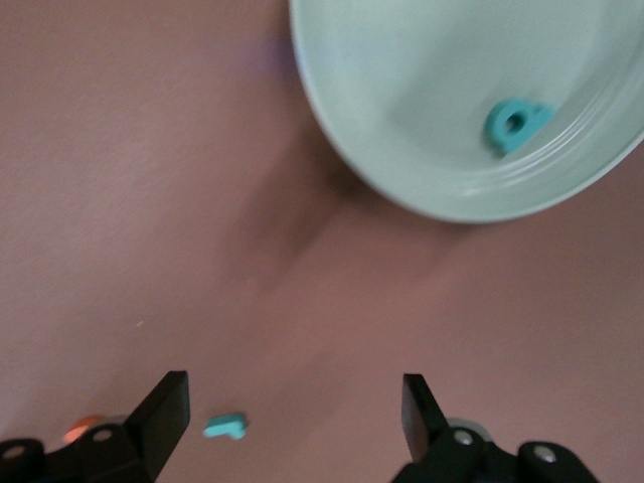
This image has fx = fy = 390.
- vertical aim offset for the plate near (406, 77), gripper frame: 13.9 centimetres up
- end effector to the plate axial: 5.0 centimetres
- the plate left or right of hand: Right
